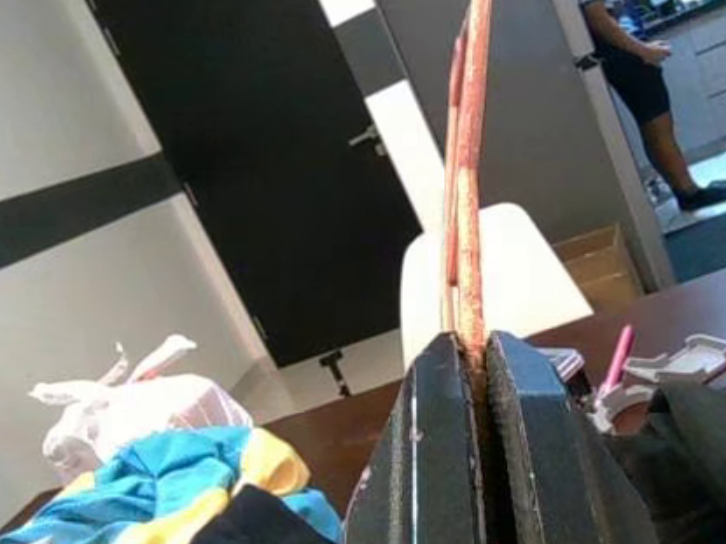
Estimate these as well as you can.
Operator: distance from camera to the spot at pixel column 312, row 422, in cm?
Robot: 77.5 centimetres
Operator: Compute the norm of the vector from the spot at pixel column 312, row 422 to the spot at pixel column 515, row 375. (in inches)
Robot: 27.8 inches
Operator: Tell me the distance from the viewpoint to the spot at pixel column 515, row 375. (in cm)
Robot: 8.9 centimetres
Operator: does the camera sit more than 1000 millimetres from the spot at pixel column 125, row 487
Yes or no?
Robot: No
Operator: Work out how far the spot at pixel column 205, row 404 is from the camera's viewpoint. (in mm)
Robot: 738 millimetres
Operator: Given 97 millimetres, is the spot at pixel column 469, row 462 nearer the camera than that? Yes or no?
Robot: Yes
